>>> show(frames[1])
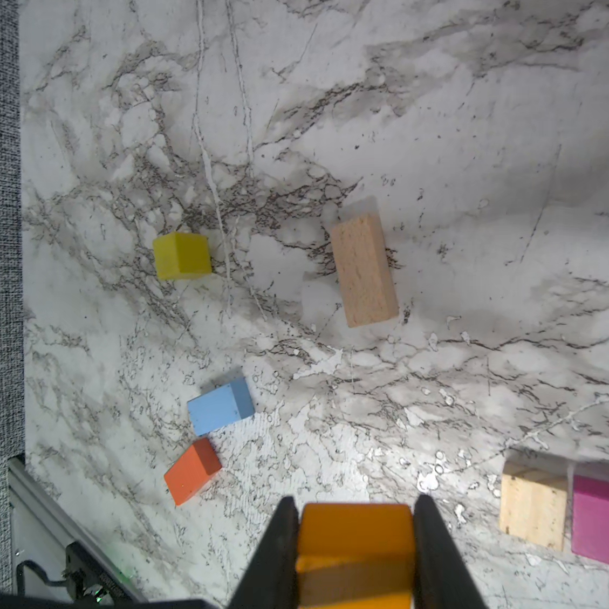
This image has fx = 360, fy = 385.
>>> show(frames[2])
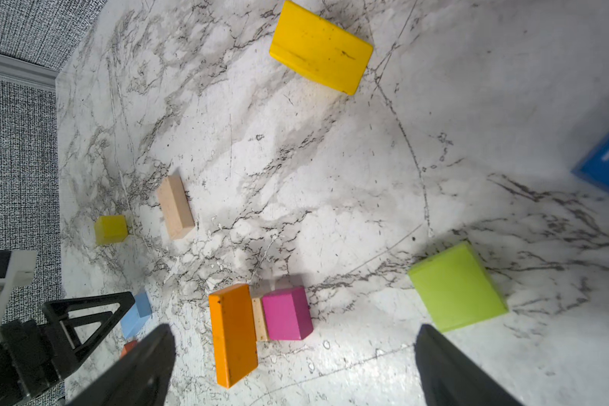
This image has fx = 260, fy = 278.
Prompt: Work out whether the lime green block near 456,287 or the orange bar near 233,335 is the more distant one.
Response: The orange bar

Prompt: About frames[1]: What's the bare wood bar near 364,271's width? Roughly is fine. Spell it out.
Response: Three centimetres

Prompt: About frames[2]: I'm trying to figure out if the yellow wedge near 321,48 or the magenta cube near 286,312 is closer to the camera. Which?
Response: The yellow wedge

